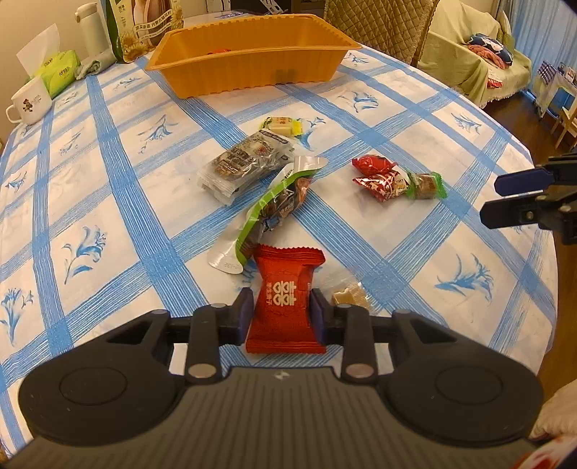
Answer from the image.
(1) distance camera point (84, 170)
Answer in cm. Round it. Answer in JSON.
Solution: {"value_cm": 25}
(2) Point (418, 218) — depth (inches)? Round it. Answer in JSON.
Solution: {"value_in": 8}
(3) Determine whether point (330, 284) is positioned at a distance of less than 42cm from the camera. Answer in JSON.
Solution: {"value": true}
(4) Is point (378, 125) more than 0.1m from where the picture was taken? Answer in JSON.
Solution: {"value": true}
